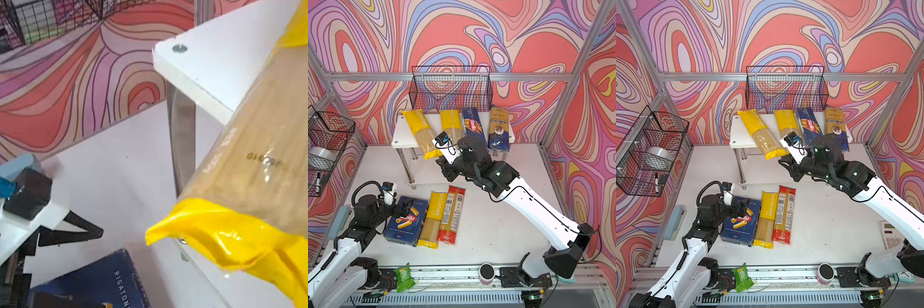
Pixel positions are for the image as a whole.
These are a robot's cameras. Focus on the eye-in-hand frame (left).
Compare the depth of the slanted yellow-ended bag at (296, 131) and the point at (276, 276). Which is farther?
slanted yellow-ended bag at (296, 131)
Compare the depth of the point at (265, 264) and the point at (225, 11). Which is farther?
point at (225, 11)
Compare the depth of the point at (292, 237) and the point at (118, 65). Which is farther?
point at (118, 65)
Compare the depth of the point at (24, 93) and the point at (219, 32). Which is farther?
point at (24, 93)
